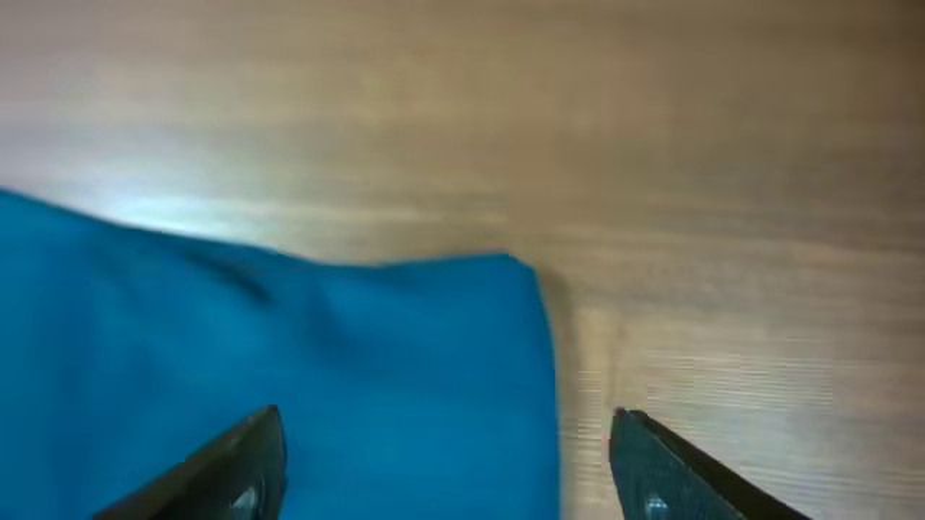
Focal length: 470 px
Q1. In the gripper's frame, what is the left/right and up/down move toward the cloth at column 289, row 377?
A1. left by 94 millimeters / down by 97 millimeters

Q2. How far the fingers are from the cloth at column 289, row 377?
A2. 192 millimeters

